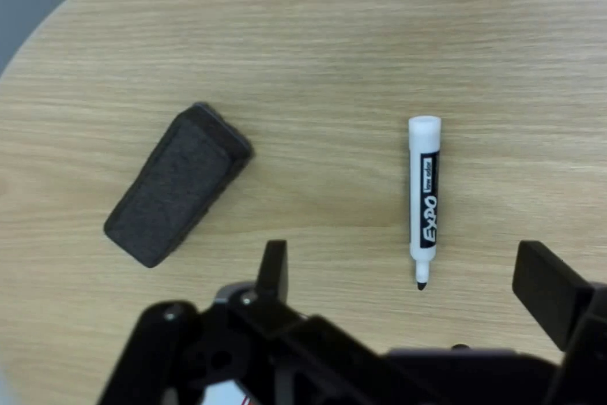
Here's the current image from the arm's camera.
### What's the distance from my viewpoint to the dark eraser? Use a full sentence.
Along the camera's viewing axis, the dark eraser is 28.1 cm out.

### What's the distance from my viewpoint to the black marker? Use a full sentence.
Along the camera's viewing axis, the black marker is 25.2 cm out.

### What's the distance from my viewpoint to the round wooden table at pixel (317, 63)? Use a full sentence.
Along the camera's viewing axis, the round wooden table is 25.6 cm out.

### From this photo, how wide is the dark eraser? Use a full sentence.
The dark eraser has a width of 5.2 cm.

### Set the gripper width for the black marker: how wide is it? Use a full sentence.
The black marker is roughly 1.7 cm across.

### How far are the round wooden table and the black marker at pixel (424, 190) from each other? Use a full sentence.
The 3D distance between the round wooden table and the black marker comes to 10.0 cm.

